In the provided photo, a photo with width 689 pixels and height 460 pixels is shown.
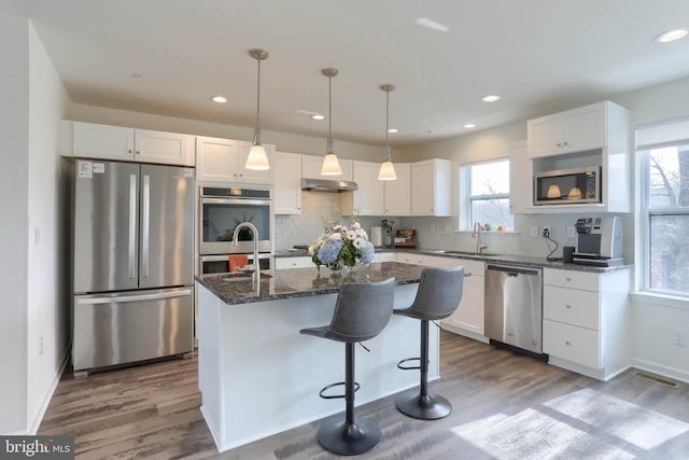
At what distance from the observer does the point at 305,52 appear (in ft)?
8.38

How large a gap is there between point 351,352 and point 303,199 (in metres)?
3.14

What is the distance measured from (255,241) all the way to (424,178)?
10.5 ft

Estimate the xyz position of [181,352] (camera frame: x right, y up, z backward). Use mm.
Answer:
(-1571, -1182, -3518)

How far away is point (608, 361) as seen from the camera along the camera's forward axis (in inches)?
121

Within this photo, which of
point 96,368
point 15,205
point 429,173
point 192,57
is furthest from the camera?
point 429,173

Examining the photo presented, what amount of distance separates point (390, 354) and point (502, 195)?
2697 mm

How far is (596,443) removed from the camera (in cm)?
216

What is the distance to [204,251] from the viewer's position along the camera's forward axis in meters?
3.72

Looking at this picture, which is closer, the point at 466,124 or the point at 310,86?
the point at 310,86

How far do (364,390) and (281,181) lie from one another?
2.70 m

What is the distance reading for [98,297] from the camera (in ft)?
10.4

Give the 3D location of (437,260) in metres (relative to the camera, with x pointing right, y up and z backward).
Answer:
(1.12, -0.36, -4.40)

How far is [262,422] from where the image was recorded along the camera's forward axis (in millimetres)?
2219

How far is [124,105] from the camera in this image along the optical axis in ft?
12.0

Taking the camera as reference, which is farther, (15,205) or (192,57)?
(192,57)

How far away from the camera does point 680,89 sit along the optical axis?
3.01 m

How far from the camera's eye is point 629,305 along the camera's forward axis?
3309 millimetres

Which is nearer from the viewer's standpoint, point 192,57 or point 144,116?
point 192,57

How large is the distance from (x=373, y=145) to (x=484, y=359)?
3429mm

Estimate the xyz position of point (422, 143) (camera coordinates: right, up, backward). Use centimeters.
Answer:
(117, 129, -548)

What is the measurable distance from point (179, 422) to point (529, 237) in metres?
3.79

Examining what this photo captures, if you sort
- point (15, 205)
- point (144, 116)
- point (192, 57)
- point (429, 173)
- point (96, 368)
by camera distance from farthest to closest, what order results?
point (429, 173), point (144, 116), point (96, 368), point (192, 57), point (15, 205)
